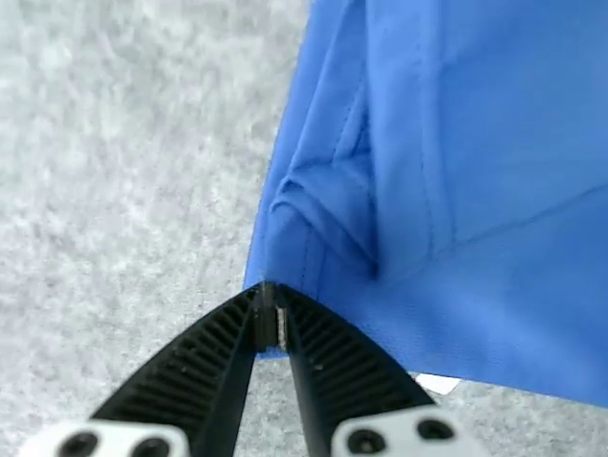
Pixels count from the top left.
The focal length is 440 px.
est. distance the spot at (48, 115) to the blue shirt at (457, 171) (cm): 11.3
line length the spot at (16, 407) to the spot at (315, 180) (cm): 14.5
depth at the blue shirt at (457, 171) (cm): 12.1
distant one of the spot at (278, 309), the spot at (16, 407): spot at (16, 407)
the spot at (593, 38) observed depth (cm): 11.2
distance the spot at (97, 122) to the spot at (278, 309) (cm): 7.2
